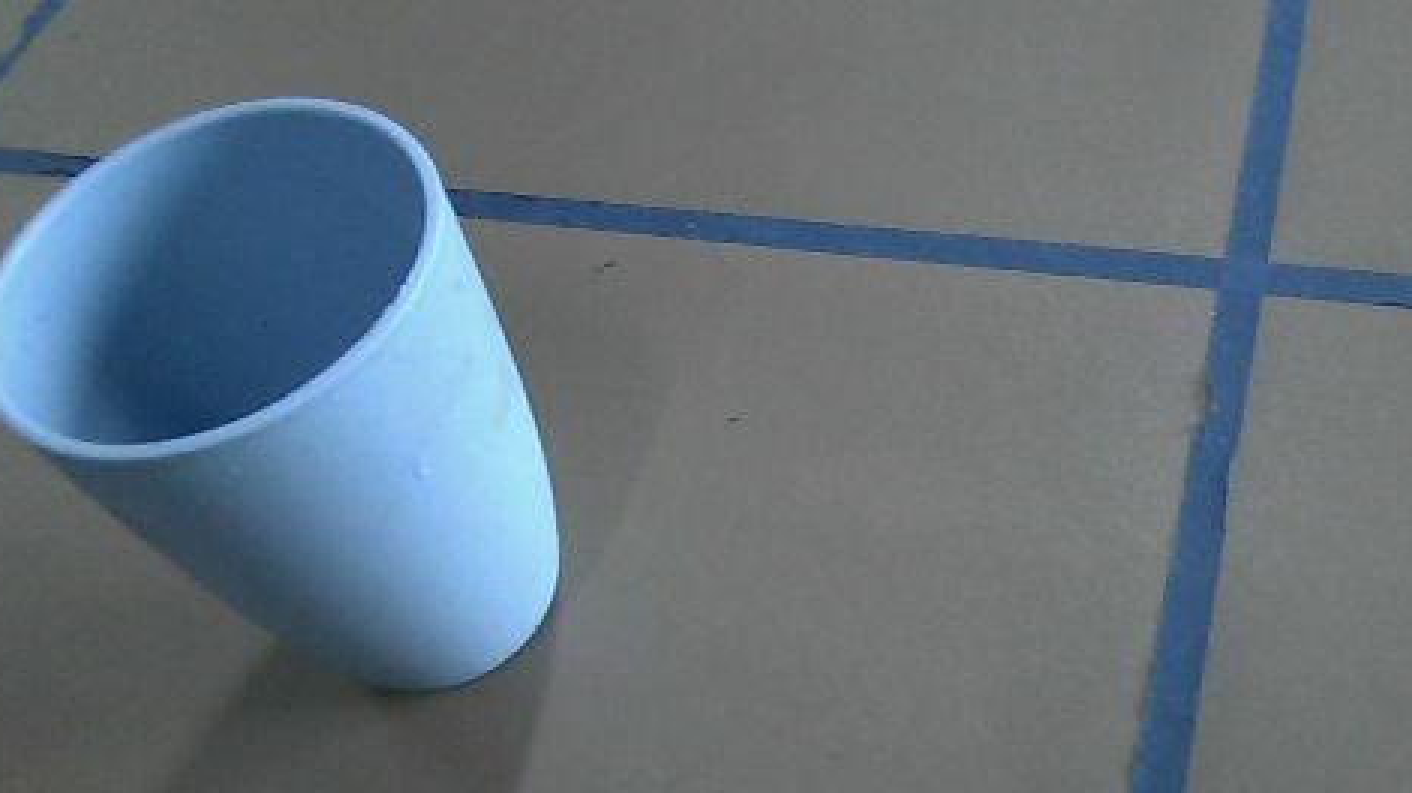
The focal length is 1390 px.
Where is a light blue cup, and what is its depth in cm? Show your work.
Position in the image: (241, 325)
Edge pixels: (82, 174), (556, 572)
Size in pixels = √((556 − 82)² + (572 − 174)²) = 619 px
Physical size ≈ 11.7 cm
Depth = focal length × physical size / size in pixels = 1390 × 11.7 / 619 = 26.3 cm
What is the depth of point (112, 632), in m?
0.32
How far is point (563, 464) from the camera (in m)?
0.33
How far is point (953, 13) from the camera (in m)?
0.40
